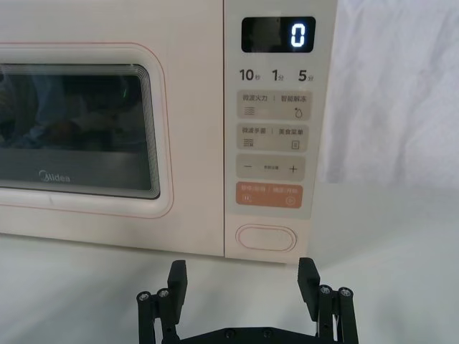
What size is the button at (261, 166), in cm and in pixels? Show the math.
Actual size ≈ 5.7 cm
Endpoints: (236, 165), (304, 169)
Apparent size = √((304 - 236)² + (169 - 165)²) = 68 px
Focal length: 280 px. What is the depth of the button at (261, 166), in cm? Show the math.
Distance from the camera = focal length × actual size / apparent size = 280 × 5.7 / 68 = 23.5 cm
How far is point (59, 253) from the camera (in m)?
0.308
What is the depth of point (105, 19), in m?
0.216
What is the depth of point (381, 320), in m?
0.236
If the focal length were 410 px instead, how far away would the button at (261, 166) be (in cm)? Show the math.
Distance from the camera = focal length × actual size / apparent size = 410 × 5.7 / 68 = 34.4 cm
